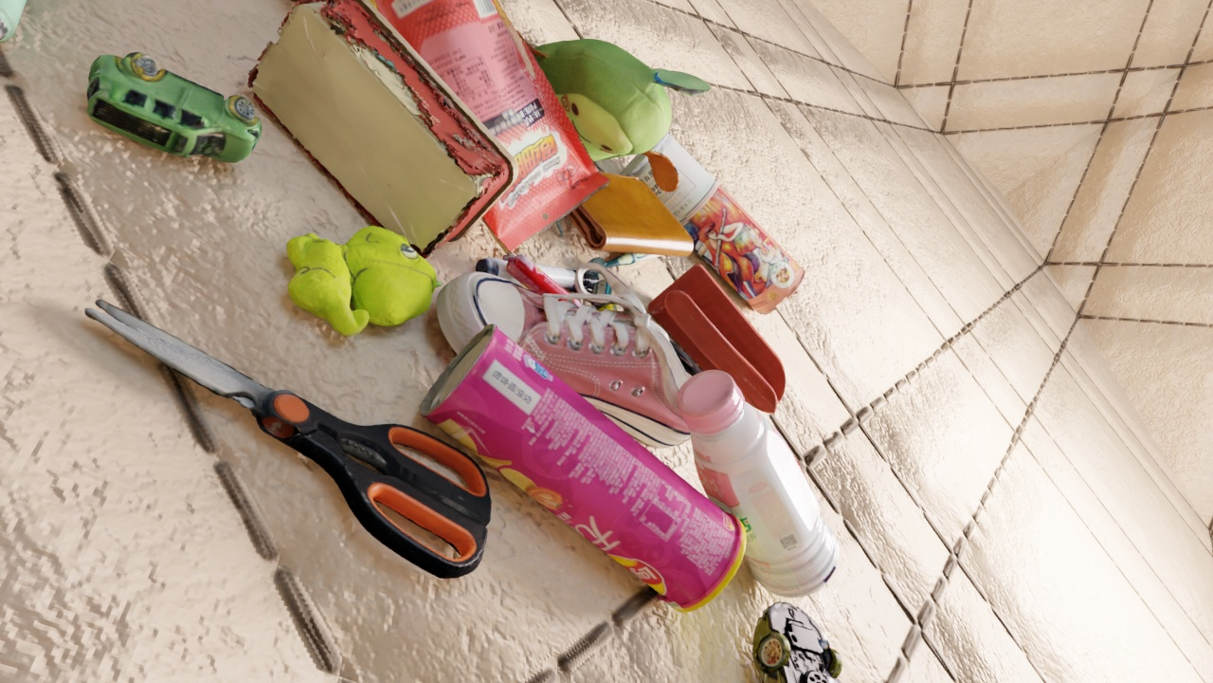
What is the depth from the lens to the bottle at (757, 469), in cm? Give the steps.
Edges: (692, 375), (816, 591)
Real size parallel to the image plane: about 17.2 cm
Size in the image = sqrt((816 - 692)^2 + (591 - 375)^2) = 249 px
Focal length: about 870 px
Distance from the camera = focal length * real size / size in the image = 870 * 17.2 / 249 = 60.1 cm
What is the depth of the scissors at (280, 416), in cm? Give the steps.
Edges: (99, 301), (482, 557)
Real size parallel to the image plane: about 24.3 cm
Size in the image = sqrt((482 - 99)^2 + (557 - 301)^2) = 461 px
Distance from the camera = focal length * real size / size in the image = 870 * 24.3 / 461 = 45.9 cm
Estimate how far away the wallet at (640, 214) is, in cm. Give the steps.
Edges: (572, 219), (683, 226)
Real size parallel to the image plane: about 10.4 cm
Size in the image = sqrt((683 - 572)^2 + (226 - 219)^2) = 111 px
Distance from the camera = focal length * real size / size in the image = 870 * 10.4 / 111 = 81.5 cm
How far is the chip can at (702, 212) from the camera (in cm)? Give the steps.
Edges: (644, 153), (786, 298)
Real size parallel to the image plane: about 21.4 cm
Size in the image = sqrt((786 - 644)^2 + (298 - 153)^2) = 203 px
Distance from the camera = focal length * real size / size in the image = 870 * 21.4 / 203 = 91.7 cm
